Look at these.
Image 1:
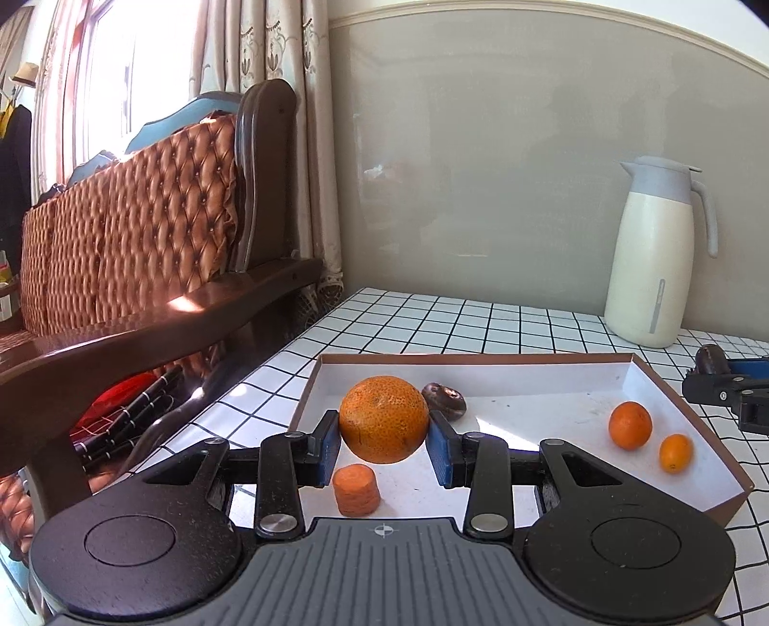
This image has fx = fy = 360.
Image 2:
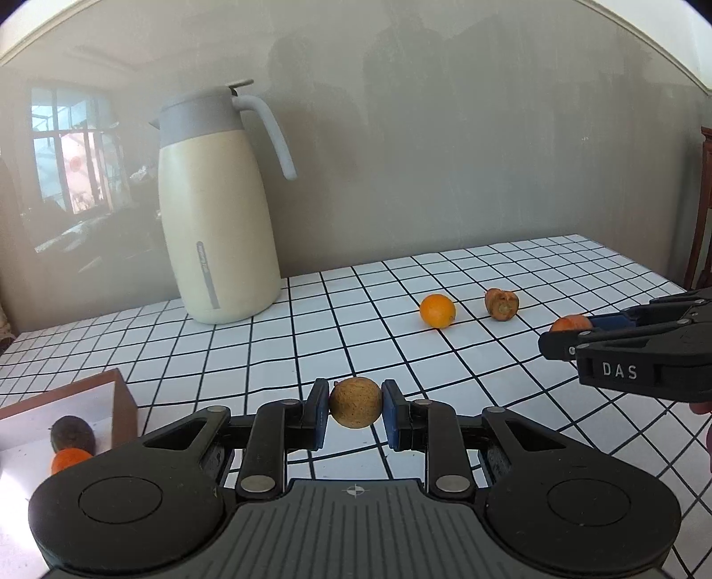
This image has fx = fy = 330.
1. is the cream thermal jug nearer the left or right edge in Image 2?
left
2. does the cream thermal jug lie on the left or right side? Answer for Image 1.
right
